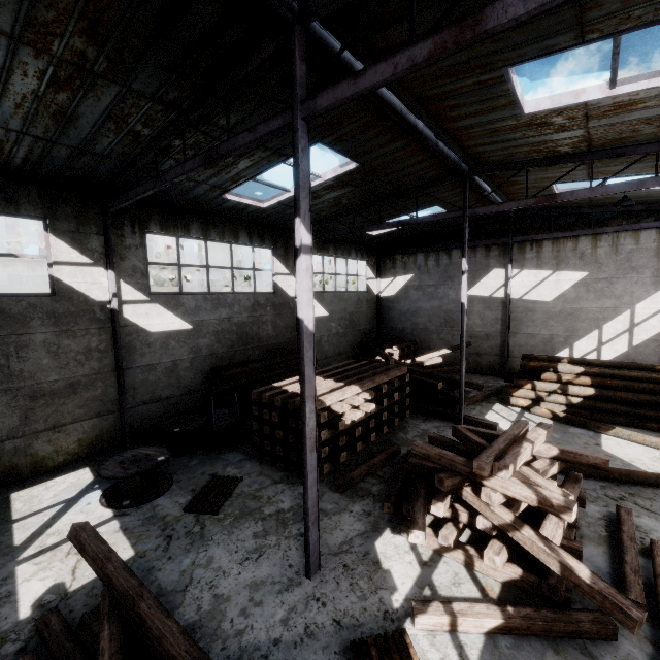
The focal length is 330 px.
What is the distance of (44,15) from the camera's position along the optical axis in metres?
4.43

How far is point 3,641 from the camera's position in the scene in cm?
458

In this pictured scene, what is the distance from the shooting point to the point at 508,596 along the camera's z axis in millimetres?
5105

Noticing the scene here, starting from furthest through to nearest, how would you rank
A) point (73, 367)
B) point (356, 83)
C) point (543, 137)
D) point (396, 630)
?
point (73, 367) → point (543, 137) → point (396, 630) → point (356, 83)

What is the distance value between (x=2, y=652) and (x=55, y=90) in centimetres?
861

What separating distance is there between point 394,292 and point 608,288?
1075cm

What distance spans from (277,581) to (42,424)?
7885 millimetres

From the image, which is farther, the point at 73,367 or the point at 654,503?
the point at 73,367

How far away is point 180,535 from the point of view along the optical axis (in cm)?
655

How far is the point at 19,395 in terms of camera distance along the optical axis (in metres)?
8.52

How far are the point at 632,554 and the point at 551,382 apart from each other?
835cm

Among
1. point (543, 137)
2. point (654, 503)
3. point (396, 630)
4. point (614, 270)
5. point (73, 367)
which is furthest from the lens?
point (614, 270)

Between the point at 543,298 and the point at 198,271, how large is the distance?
54904 millimetres

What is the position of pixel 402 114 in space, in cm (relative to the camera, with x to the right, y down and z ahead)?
(158, -467, 717)

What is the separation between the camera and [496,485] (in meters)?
5.39

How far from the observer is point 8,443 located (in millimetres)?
8414

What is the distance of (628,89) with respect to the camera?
609 cm

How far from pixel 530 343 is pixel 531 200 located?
961 centimetres

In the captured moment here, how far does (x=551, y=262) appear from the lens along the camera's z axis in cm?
1619

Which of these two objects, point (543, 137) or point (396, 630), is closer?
point (396, 630)

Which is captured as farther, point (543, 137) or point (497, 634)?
point (543, 137)

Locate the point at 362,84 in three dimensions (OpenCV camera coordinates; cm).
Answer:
(40, -306, 411)

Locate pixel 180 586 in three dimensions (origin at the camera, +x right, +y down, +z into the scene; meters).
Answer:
(-2.44, 4.20, 5.41)
